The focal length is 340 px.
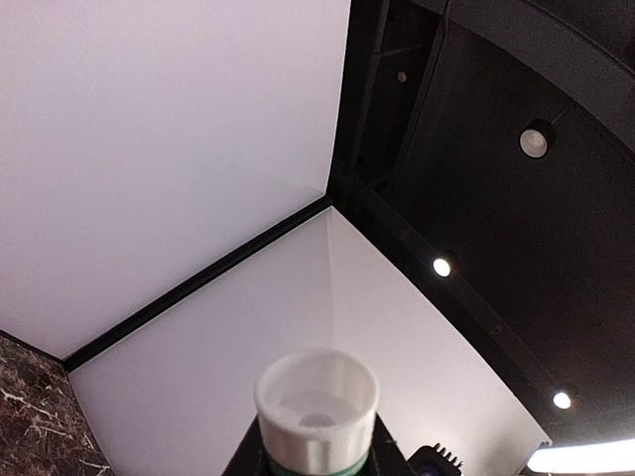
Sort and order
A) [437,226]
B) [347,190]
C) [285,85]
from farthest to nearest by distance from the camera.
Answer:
[347,190], [437,226], [285,85]

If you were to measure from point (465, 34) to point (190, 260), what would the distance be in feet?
7.47

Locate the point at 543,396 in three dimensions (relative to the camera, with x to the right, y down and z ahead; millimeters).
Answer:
(2015, 1350, 2236)

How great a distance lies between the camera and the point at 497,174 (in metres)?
2.33

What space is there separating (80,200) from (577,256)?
2.85 meters

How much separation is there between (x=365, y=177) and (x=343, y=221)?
2.55 metres

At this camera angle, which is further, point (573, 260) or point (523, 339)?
point (523, 339)

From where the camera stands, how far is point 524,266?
242.8 cm

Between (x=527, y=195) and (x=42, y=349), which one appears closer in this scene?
(x=42, y=349)

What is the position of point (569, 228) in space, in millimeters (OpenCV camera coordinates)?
(1901, -78, 1992)

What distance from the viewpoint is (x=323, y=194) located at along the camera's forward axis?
1100 mm

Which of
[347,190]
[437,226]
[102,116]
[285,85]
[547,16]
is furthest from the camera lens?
[347,190]

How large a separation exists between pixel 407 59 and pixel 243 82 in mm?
2519

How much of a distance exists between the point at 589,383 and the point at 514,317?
101.1cm

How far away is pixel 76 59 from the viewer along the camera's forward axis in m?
0.34

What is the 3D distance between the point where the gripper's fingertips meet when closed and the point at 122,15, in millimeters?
500

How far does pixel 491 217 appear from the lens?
2.54 m

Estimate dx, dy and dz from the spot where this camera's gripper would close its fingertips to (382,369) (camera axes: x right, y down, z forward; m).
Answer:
(0.185, 0.278, 0.722)

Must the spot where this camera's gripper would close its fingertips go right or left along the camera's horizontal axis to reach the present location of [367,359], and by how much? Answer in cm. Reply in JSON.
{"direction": "right", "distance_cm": 14.7}

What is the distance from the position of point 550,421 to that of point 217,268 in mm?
3135

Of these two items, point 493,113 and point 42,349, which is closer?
point 42,349

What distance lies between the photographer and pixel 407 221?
129.63 inches

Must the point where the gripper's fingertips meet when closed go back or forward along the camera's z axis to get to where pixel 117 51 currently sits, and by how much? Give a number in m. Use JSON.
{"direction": "forward", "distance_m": 0.281}

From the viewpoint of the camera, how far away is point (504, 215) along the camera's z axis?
2.43 meters

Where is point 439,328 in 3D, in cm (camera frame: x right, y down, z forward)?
(35.6, 24.5, 86.7)

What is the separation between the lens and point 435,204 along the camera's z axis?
2977 millimetres

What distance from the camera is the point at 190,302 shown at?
0.90 metres
